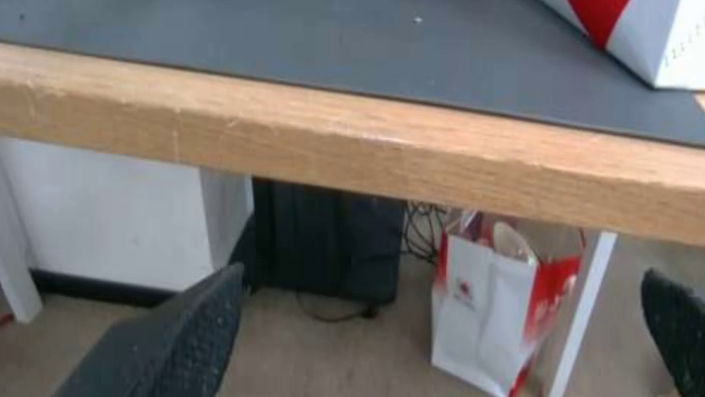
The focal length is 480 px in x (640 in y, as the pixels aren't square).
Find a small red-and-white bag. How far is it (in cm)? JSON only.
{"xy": [499, 306], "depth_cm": 104.5}
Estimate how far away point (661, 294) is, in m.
0.110
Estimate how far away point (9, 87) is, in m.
0.213
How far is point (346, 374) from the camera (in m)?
1.183
